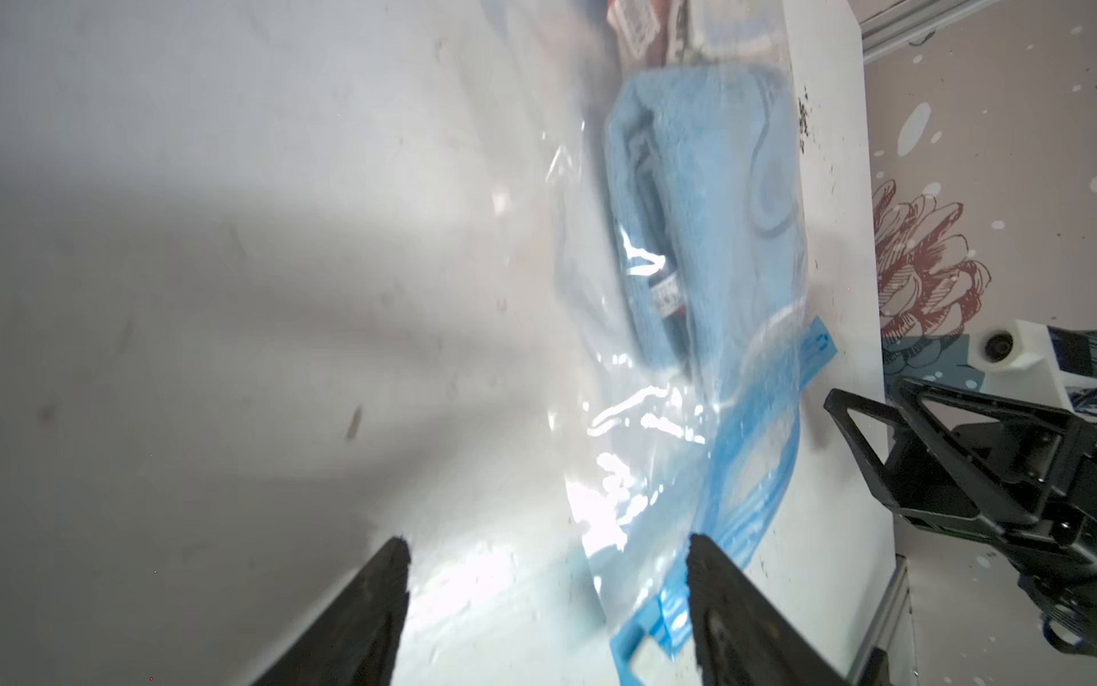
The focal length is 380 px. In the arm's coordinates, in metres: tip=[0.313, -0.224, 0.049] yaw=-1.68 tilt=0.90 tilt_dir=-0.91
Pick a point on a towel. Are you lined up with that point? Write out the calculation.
Towel: pixel (701, 196)
Going straight down, the gripper lands at: (474, 517)
Offset right in the image: about 0.079 m
Offset up in the image: about 0.108 m
Image right, in the arm's axes = (cos(yaw), sin(yaw)) = (cos(-1.68), sin(-1.68)) = (-0.109, -0.994)
Image up, in the arm's axes = (-sin(yaw), cos(yaw)) = (0.994, -0.109)
Move = offset right * image right + offset up * image up = 0.079 * (-0.109, -0.994) + 0.108 * (0.994, -0.109) = (0.099, -0.090) m
Target = tip + move = (0.313, -0.224) + (0.099, -0.090) = (0.412, -0.314) m
Distance to move = sqrt(0.099^2 + (-0.090)^2) = 0.134 m
Lined up (within 0.02 m)? 0.134 >= 0.02, so no
